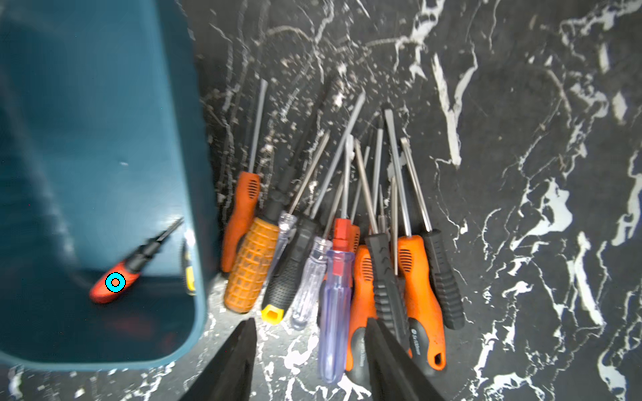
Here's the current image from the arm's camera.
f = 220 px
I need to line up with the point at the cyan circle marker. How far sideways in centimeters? 16.8 centimeters left
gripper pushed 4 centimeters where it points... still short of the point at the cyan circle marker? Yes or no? Yes
